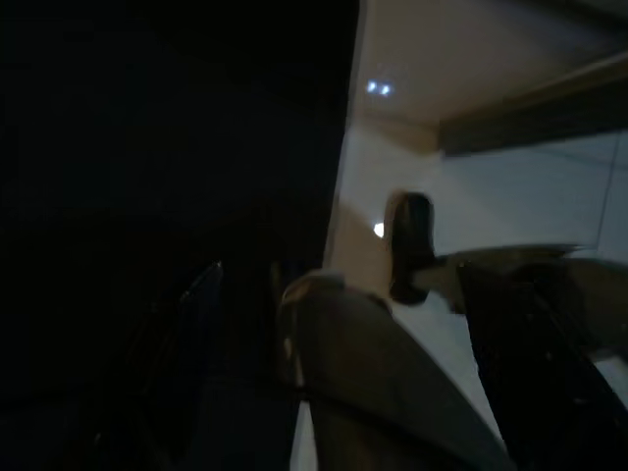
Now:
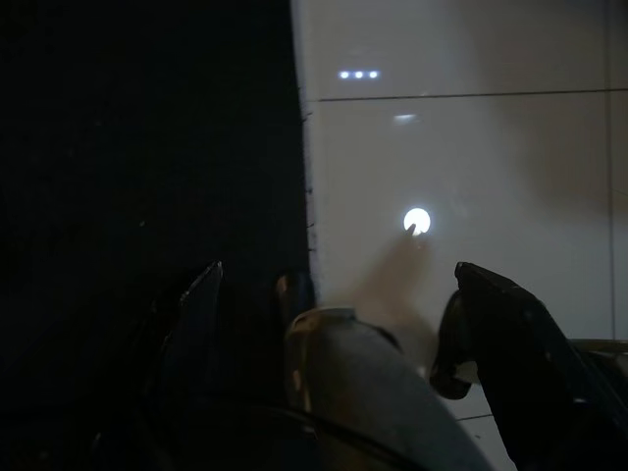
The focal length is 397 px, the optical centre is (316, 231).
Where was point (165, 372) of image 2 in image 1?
on the gripper
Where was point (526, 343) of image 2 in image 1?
on the gripper
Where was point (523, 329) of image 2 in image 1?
on the gripper
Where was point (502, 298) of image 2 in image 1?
on the gripper
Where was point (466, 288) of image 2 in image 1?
on the gripper
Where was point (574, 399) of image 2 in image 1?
on the gripper
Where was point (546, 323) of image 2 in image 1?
on the gripper
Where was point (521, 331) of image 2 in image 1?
on the gripper
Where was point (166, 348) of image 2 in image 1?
on the gripper
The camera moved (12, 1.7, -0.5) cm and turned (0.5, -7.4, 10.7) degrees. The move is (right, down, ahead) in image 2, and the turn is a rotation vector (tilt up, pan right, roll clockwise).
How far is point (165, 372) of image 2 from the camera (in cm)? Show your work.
Match in image 1: it moves with the camera, so can't triangulate
Depth ~ 7.7 cm
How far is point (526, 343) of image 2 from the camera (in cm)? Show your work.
Match in image 1: it moves with the camera, so can't triangulate
Depth ~ 7.8 cm
